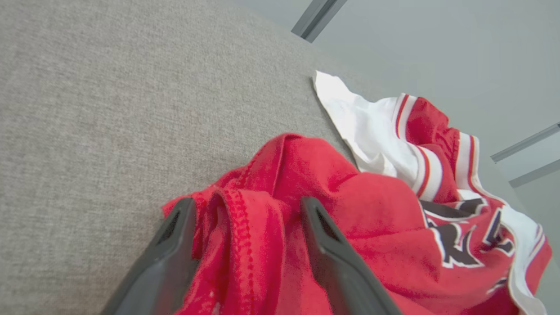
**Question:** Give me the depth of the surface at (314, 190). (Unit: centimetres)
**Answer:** 10.9 cm

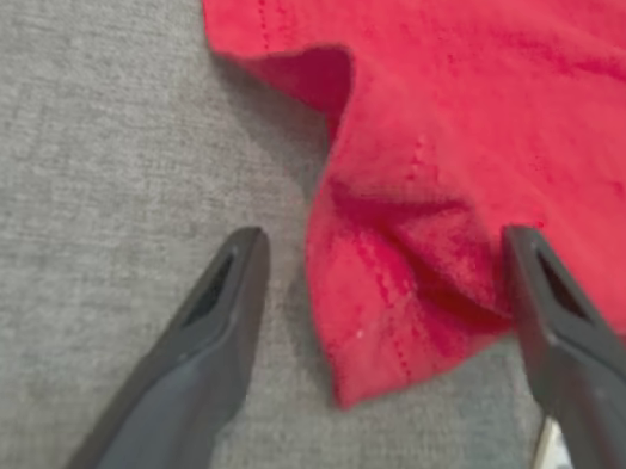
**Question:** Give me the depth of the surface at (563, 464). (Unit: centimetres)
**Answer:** 10.3 cm

